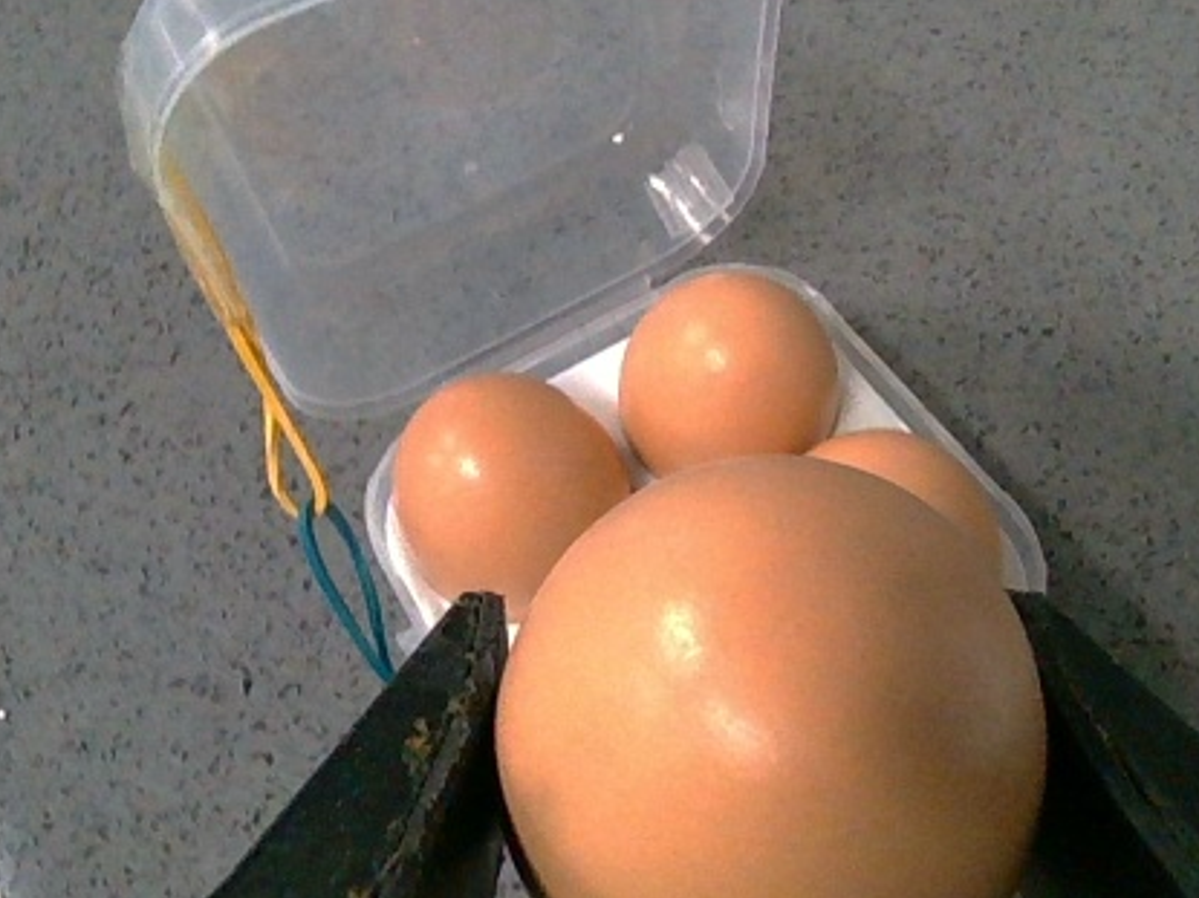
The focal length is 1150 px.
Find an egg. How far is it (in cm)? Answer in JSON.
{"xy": [775, 729], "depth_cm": 7.3}
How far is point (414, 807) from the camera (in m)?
0.071
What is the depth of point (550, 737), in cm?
7.9
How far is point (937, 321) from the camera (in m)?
0.272
